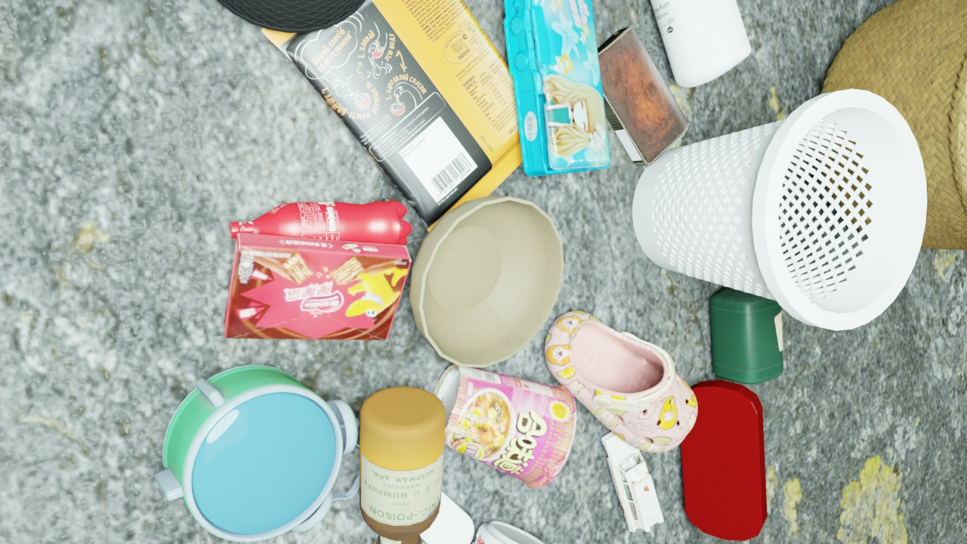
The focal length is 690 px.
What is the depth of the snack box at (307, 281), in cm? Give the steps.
Edge pixels: (230, 283), (402, 295)
True size ≈ 13.7 cm
Apparent size = √((402 − 230)² + (295 − 283)²) = 172 px
Distance from the camera = focal length × true size / apparent size = 690 × 13.7 / 172 = 55.0 cm
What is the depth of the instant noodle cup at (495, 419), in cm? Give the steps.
Edge pixels: (433, 392), (576, 422)
True size ≈ 13.0 cm
Apparent size = √((576 − 433)² + (422 − 392)²) = 146 px
Distance from the camera = focal length × true size / apparent size = 690 × 13.0 / 146 = 61.4 cm
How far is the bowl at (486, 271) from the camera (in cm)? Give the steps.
Edge pixels: (487, 197), (486, 366)
True size ≈ 14.8 cm
Apparent size = √((487 − 486)² + (366 − 197)²) = 169 px
Distance from the camera = focal length × true size / apparent size = 690 × 14.8 / 169 = 60.4 cm
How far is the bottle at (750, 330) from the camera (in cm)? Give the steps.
Edge pixels: (744, 292), (745, 384)
True size ≈ 10.0 cm
Apparent size = √((745 − 744)² + (384 − 292)²) = 92 px
Distance from the camera = focal length × true size / apparent size = 690 × 10.0 / 92 = 75.0 cm
